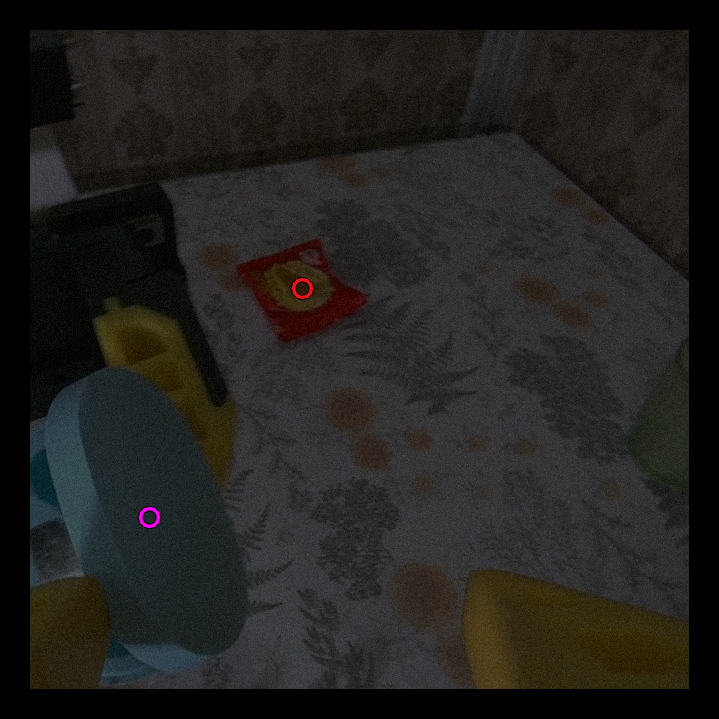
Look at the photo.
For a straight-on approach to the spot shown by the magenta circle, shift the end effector twenty-four millimetres left and six millimetres up.
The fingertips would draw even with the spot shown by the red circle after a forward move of four hundred twenty-seven millimetres.
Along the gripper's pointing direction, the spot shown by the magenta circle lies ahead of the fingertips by fourteen millimetres.
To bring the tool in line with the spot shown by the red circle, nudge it right.
